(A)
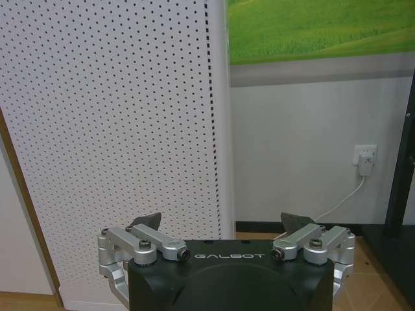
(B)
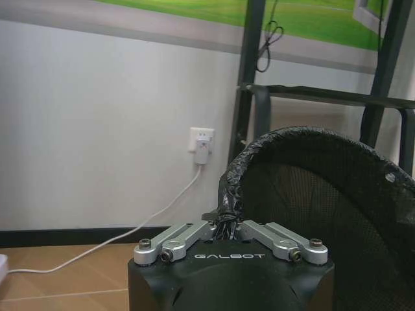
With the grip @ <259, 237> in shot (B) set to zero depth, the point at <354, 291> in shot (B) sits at 0.105 m.
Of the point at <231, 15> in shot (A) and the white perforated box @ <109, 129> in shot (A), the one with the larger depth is the point at <231, 15> in shot (A).
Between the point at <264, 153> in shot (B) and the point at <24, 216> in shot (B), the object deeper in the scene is the point at <24, 216> in shot (B).
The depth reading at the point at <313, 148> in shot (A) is 1.057 m.
